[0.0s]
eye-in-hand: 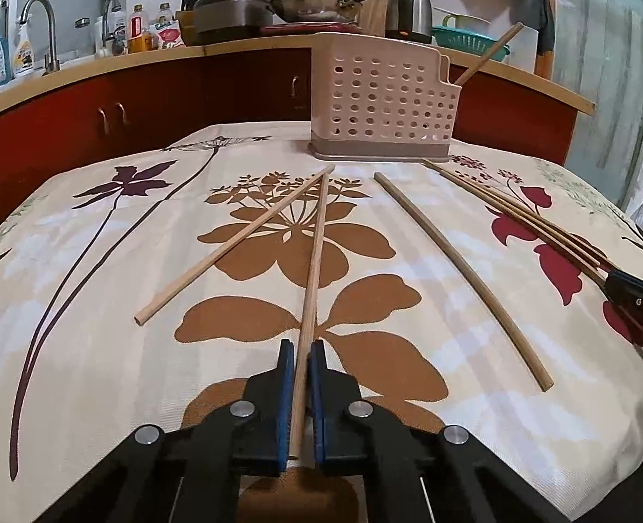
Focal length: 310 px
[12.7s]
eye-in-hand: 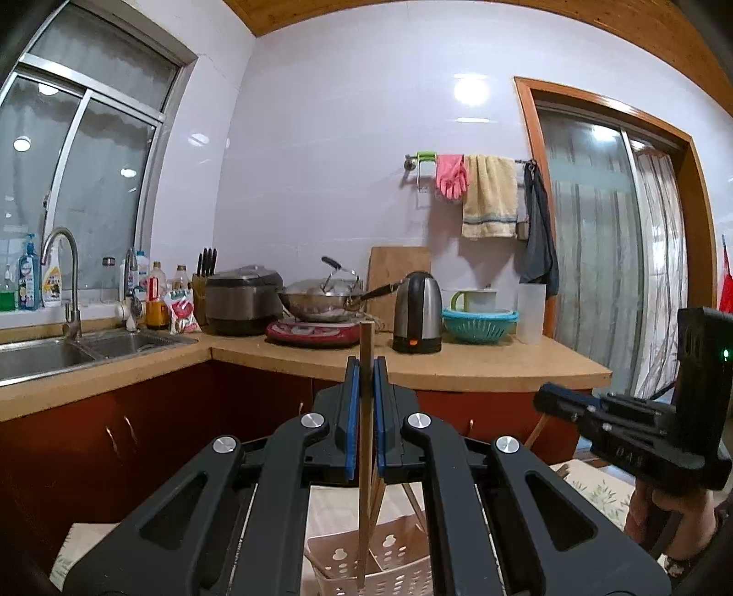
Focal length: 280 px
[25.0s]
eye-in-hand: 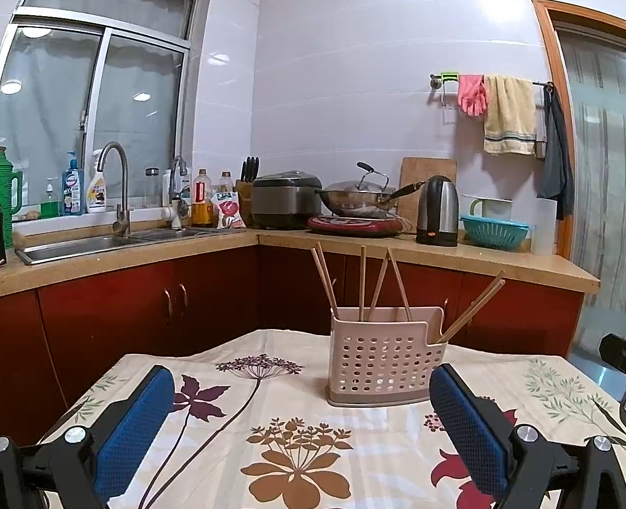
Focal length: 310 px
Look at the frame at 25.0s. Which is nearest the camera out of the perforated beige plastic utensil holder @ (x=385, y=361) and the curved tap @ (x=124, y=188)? The perforated beige plastic utensil holder
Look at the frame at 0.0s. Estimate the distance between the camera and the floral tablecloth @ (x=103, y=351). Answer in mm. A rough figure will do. 119 millimeters
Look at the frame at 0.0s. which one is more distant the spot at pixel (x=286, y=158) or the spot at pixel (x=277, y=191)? The spot at pixel (x=286, y=158)
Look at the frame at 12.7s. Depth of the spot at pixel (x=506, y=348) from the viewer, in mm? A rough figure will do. 818 millimeters
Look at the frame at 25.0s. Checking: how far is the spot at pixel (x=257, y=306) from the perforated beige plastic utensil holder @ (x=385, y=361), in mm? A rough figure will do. 813 millimeters
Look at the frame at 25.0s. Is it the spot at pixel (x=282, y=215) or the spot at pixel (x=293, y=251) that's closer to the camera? The spot at pixel (x=293, y=251)
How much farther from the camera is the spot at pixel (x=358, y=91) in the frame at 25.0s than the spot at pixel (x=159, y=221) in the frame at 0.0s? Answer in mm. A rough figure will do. 1222 millimeters
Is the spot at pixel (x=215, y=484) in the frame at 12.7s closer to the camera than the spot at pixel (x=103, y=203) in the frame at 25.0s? Yes
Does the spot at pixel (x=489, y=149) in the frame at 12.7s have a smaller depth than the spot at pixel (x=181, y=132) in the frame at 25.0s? Yes
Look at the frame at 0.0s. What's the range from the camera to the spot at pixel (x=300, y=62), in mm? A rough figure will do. 703 millimeters
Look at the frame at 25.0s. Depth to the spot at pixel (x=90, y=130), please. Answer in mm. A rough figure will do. 1057 millimeters
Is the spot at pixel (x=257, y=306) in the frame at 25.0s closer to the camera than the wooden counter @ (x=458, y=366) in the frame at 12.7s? No
